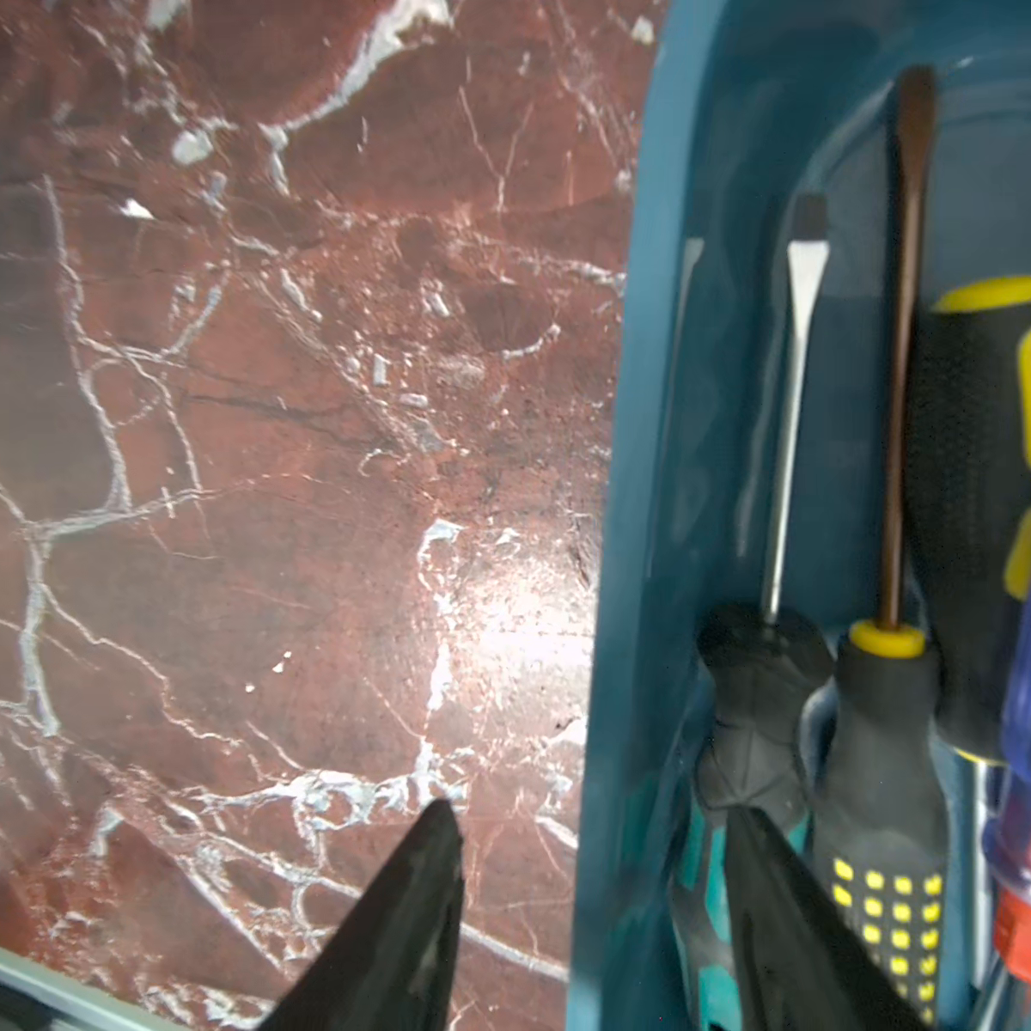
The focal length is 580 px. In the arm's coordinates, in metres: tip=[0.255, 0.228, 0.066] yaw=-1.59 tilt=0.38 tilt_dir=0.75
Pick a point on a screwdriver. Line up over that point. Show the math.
Screwdriver: pixel (875, 796)
Going straight down, the gripper lands at: (592, 837)
Gap right in the image ~ 0.048 m
Gap up in the image ~ -0.005 m (measured in the arm's xy plane; from this camera angle, the point appears above the landing spot)
Image right, in the arm's axes = (cos(yaw), sin(yaw)) = (cos(-1.59), sin(-1.59)) = (-0.019, -1.000)
Image up, in the arm's axes = (-sin(yaw), cos(yaw)) = (1.000, -0.019)
Move = gap right * image right + gap up * image up = 0.048 * (-0.019, -1.000) + (-0.005) * (1.000, -0.019) = (-0.006, -0.048) m
New position = tip + move = (0.255, 0.228) + (-0.006, -0.048) = (0.249, 0.180) m
Distance to move = sqrt((-0.006)**2 + (-0.048)**2) = 0.048 m
Lined up before the move (within 0.02 m)? 0.048 >= 0.02, so no
